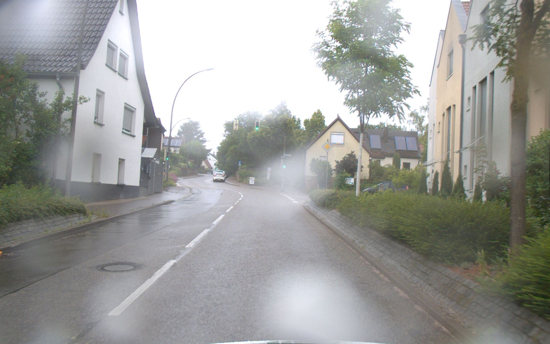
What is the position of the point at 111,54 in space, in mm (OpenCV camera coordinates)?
(-6961, -4527, 19198)

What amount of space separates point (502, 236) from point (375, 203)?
386 centimetres

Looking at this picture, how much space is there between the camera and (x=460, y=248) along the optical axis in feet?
20.6

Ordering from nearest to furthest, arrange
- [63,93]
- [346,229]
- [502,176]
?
[346,229] → [502,176] → [63,93]

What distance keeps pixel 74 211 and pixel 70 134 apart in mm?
4333

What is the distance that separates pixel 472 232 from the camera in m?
6.44

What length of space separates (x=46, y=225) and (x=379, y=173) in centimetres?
3639

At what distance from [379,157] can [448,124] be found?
2909 cm

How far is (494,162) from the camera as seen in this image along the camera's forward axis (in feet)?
46.5

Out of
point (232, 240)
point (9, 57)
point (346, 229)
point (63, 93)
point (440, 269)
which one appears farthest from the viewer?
point (9, 57)

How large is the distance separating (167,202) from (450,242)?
17378 mm

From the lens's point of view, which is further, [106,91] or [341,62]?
[106,91]

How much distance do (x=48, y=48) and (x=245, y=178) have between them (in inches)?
2071

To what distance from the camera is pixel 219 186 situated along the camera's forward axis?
73.8 meters

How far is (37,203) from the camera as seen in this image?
1059 cm

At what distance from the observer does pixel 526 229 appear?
17.9 ft

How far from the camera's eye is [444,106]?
948 inches

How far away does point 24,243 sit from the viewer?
364 inches

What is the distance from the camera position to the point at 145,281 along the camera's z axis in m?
6.50

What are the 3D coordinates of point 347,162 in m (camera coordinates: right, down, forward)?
(6.71, -0.60, 45.64)

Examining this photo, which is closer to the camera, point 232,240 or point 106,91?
point 232,240

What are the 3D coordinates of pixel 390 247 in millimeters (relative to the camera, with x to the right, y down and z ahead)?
(1962, 1324, 8172)
